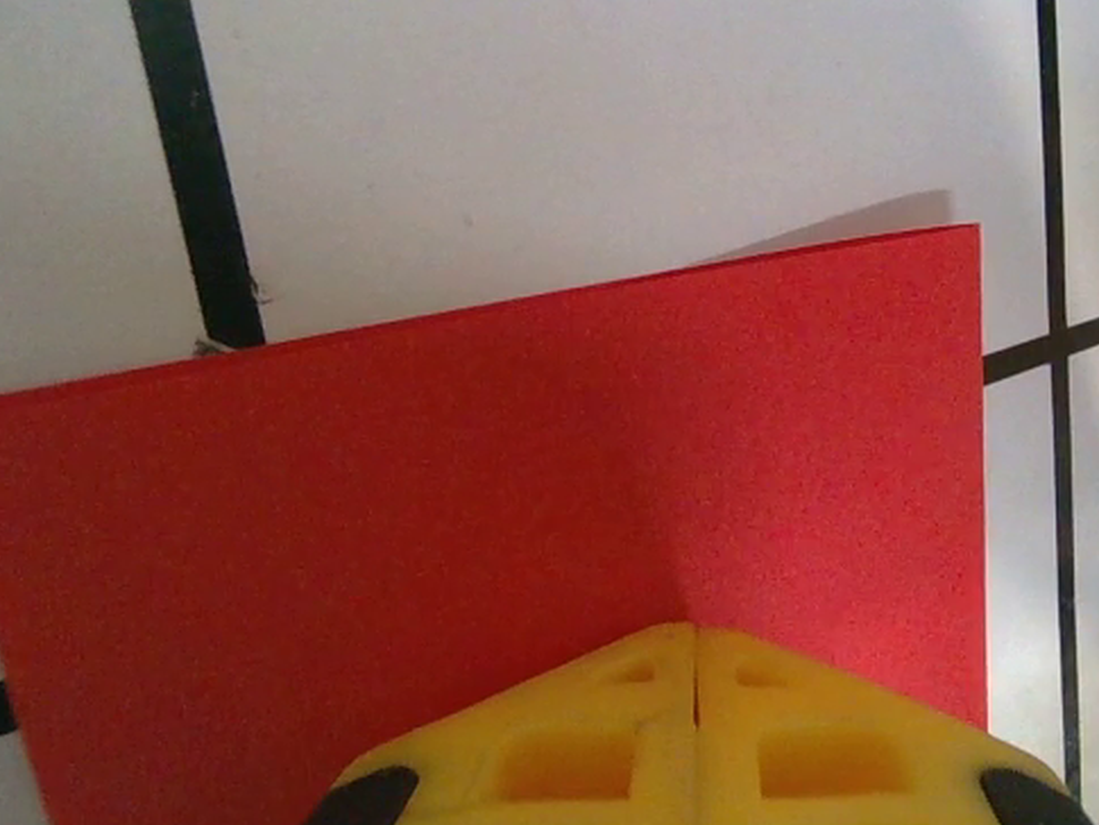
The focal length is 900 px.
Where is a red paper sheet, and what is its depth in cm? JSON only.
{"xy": [254, 563], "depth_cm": 6.8}
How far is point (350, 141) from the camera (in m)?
0.071
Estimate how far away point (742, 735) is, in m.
0.069
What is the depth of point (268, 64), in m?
0.067
